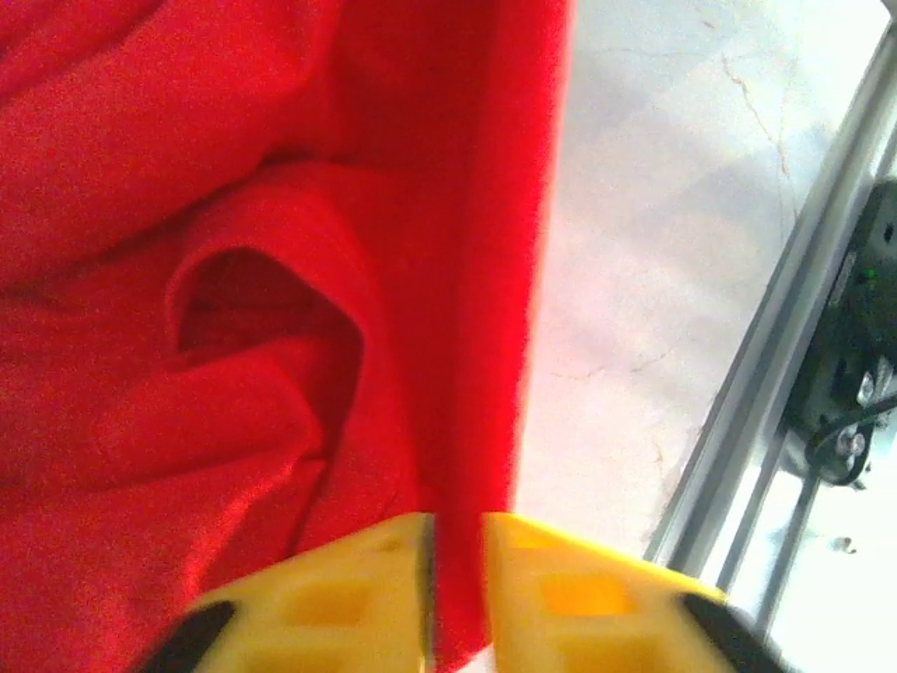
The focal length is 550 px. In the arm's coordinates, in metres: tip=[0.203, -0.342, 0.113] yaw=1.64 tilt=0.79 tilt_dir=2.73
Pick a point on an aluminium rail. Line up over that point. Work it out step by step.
Aluminium rail: at (757, 380)
Spot straight below the gripper: (341, 508)
Gap right in the image ≈ 0.212 m
Gap up in the image ≈ 0.052 m
Image right, in the arm's axes = (cos(yaw), sin(yaw)) = (cos(1.64), sin(1.64)) = (-0.069, 0.998)
Image up, in the arm's axes = (-sin(yaw), cos(yaw)) = (-0.998, -0.069)
Move = gap right · image right + gap up · image up = 0.212 · (-0.069, 0.998) + 0.052 · (-0.998, -0.069) = (-0.067, 0.208) m
New position = tip + move = (0.203, -0.342) + (-0.067, 0.208) = (0.136, -0.134) m
Length of the move = √((-0.067)² + 0.208²) = 0.219 m
Lined up before the move (within 0.02 m)? 0.219 ≥ 0.02, so no
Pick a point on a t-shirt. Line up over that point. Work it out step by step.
T-shirt: at (212, 352)
Spot straight below the gripper: (341, 508)
Gap right in the image ≈ -0.041 m
Gap up in the image ≈ 0.047 m
Image right, in the arm's axes = (cos(yaw), sin(yaw)) = (cos(1.64), sin(1.64)) = (-0.069, 0.998)
Image up, in the arm's axes = (-sin(yaw), cos(yaw)) = (-0.998, -0.069)
Move = gap right · image right + gap up · image up = -0.041 · (-0.069, 0.998) + 0.047 · (-0.998, -0.069) = (-0.044, -0.044) m
New position = tip + move = (0.203, -0.342) + (-0.044, -0.044) = (0.159, -0.386) m
Length of the move = √((-0.044)² + (-0.044)²) = 0.062 m
Lined up before the move (within 0.02 m)? 0.062 ≥ 0.02, so no
